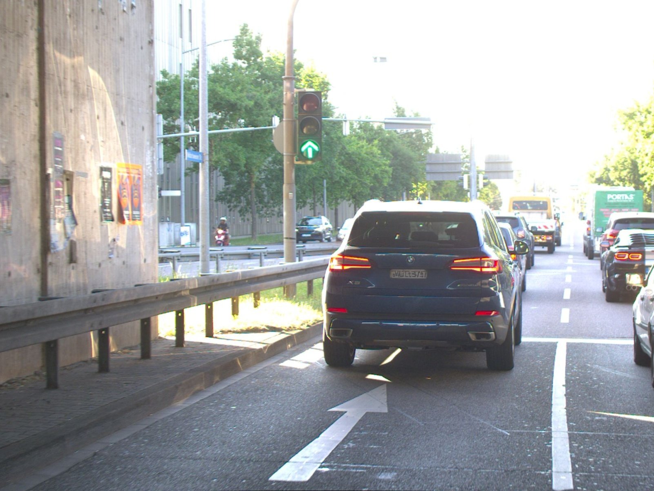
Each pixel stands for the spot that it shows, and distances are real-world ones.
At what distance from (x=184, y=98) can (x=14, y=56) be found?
58981mm

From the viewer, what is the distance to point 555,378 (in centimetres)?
1400

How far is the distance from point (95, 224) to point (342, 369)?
285cm

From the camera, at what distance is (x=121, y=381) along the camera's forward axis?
12.1 metres

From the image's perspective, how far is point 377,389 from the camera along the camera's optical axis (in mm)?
12896

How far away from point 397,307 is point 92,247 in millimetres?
3064

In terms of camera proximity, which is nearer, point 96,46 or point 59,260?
point 59,260

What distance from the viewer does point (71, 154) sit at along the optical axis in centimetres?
1314

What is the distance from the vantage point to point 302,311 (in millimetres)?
19347

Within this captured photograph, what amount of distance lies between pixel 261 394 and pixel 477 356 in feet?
8.50

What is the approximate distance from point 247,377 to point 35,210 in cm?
283

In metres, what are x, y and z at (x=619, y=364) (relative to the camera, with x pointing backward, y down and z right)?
(-15.52, 1.30, 3.24)

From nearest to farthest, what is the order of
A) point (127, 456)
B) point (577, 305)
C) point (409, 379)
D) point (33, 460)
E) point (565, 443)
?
point (33, 460) → point (127, 456) → point (565, 443) → point (409, 379) → point (577, 305)

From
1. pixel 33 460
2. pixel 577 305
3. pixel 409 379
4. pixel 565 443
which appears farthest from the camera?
pixel 577 305

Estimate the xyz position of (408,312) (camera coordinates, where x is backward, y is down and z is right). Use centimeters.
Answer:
(-1346, 64, 78)

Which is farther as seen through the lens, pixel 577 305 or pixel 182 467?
pixel 577 305

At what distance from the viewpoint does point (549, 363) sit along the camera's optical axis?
15.4 metres

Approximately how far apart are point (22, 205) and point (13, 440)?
11.5 feet

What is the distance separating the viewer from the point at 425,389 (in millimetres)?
12950

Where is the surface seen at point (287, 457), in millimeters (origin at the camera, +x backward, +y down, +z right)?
(-9126, 1371, -254)

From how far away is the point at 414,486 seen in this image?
831 centimetres

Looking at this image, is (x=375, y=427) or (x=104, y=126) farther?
(x=104, y=126)

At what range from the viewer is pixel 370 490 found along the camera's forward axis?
26.9ft
